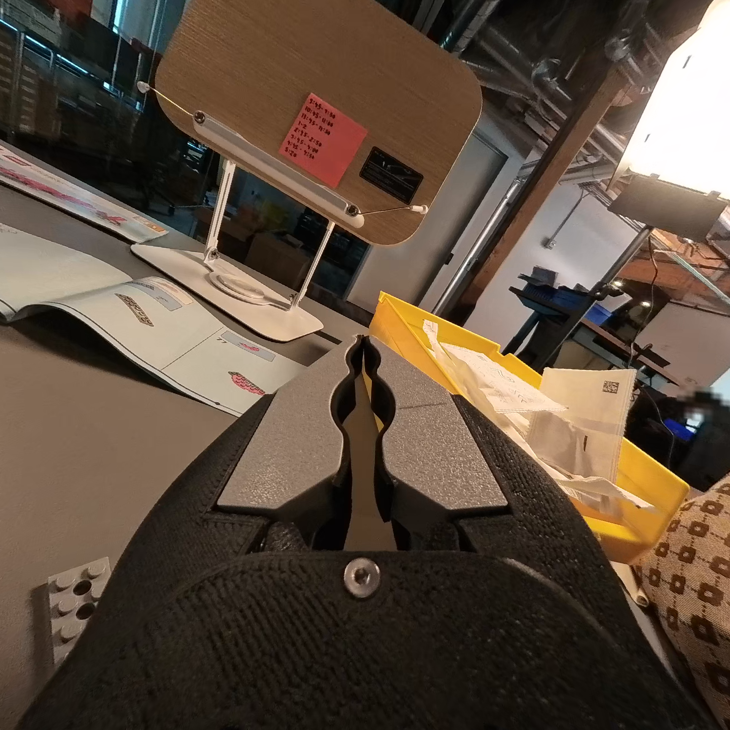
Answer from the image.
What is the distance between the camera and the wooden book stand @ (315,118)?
35.9 centimeters.
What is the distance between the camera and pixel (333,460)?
7.5 centimeters.
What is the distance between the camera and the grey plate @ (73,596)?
10.4 centimeters.
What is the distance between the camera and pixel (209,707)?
3.8 centimeters.
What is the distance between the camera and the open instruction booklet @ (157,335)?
23.3 centimeters.
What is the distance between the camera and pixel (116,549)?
12.3 centimeters.
